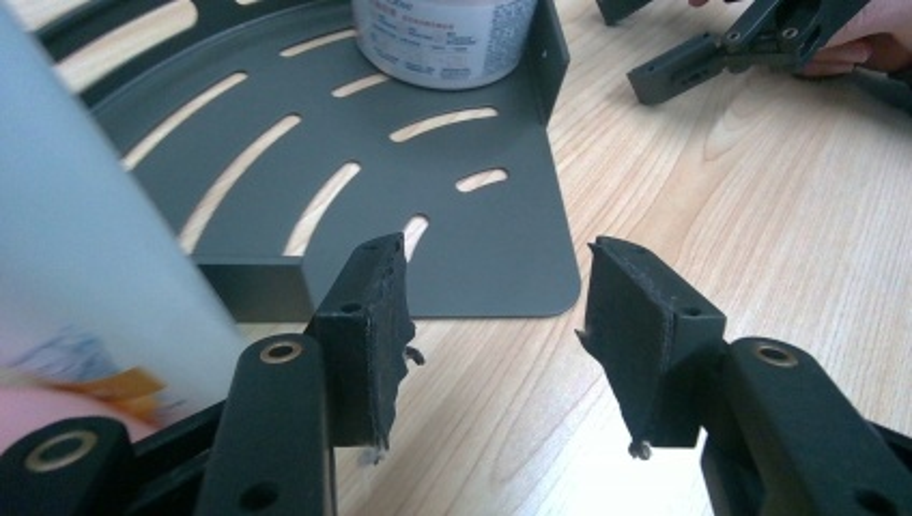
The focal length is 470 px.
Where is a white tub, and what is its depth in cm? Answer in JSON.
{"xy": [448, 37], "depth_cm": 20.8}
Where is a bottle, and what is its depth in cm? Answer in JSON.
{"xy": [97, 248], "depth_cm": 6.7}
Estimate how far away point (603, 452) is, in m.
0.15
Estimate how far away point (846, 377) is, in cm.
17.8
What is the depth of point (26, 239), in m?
0.06
